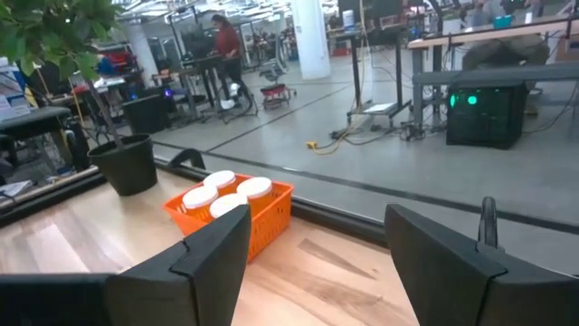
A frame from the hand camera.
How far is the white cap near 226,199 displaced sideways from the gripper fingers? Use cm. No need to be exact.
9 cm left
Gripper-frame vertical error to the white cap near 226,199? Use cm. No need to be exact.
11 cm down
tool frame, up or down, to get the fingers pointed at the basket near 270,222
down
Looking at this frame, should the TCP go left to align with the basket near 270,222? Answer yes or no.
yes
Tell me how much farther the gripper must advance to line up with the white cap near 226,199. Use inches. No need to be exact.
9 in
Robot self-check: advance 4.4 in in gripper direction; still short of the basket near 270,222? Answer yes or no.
yes
